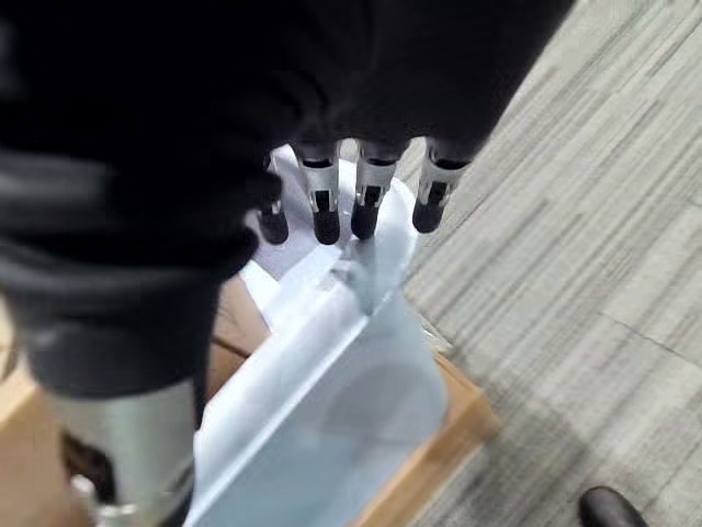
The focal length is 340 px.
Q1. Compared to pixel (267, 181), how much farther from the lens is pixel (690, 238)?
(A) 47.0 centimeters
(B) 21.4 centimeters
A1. A

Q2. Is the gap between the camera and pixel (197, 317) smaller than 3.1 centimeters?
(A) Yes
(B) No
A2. B

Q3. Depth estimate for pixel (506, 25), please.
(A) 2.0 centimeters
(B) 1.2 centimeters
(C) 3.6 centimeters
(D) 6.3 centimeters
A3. D

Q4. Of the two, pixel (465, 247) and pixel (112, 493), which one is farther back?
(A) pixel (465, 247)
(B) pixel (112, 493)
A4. A

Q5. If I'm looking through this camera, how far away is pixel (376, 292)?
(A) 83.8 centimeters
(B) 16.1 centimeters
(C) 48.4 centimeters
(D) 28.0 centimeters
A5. B

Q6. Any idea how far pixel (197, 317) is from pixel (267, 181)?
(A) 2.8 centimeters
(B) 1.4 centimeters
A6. A

